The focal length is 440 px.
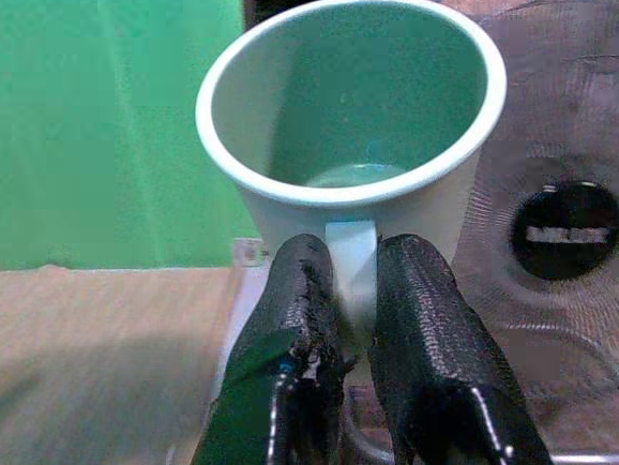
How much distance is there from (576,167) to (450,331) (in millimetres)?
342

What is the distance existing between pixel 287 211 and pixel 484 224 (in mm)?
306

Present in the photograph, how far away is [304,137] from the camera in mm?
160

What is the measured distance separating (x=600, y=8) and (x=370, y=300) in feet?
1.105

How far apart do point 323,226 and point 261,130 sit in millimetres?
59

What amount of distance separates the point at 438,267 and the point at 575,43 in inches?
12.92

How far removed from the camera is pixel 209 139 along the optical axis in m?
0.103

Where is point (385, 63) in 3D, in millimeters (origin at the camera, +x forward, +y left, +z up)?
(136, -24, 54)

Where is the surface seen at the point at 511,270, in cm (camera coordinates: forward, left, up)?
(37.4, -17.6, -3.3)

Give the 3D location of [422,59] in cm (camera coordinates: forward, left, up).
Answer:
(12.7, -3.4, 5.1)

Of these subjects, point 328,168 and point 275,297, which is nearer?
point 275,297

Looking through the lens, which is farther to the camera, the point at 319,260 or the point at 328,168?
the point at 328,168

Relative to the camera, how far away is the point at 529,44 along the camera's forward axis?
1.045ft

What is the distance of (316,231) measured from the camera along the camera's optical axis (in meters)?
0.099

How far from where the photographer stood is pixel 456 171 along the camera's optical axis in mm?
90

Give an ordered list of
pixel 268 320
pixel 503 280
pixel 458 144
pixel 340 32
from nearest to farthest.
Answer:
pixel 268 320 → pixel 458 144 → pixel 340 32 → pixel 503 280

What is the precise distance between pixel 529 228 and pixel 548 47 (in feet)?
0.462

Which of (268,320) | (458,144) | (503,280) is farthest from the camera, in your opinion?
(503,280)

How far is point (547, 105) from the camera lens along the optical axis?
0.332 meters

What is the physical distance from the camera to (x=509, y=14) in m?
0.310

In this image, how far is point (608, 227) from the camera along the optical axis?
0.345 metres

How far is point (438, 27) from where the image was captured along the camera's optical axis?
0.116m

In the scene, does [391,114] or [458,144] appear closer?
[458,144]
